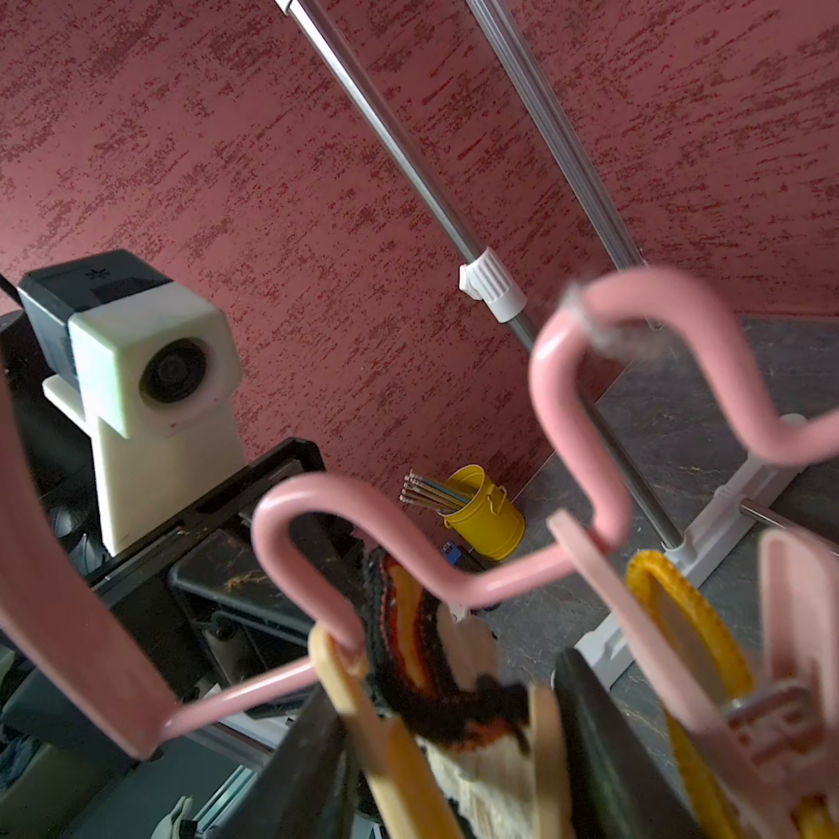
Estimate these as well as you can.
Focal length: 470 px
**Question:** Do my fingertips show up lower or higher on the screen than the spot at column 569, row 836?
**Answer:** Higher.

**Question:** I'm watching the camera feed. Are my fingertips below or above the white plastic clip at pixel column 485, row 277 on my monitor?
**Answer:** Below.

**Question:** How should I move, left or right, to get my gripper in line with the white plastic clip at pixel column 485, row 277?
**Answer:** Right!

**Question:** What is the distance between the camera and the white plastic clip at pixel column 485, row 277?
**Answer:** Around 36.0cm.

